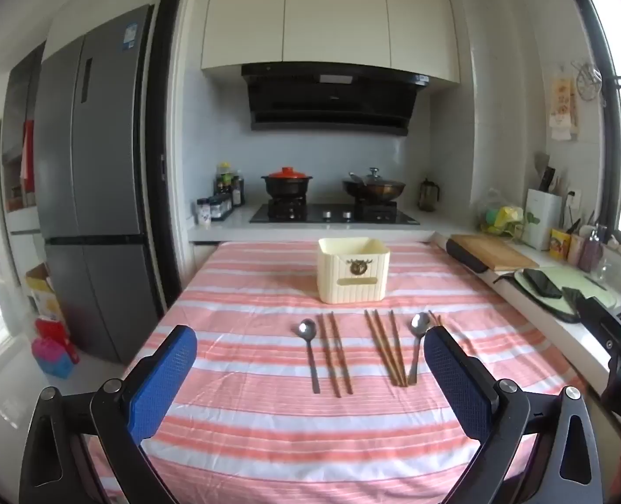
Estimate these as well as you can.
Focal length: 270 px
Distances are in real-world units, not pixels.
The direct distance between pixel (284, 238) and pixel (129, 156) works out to 732 mm.
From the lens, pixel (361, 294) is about 632 mm away.
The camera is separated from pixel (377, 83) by 1127 mm.
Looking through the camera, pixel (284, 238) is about 1043 mm away.
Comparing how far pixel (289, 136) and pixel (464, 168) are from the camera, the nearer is pixel (464, 168).
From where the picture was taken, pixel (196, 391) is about 356 mm away.
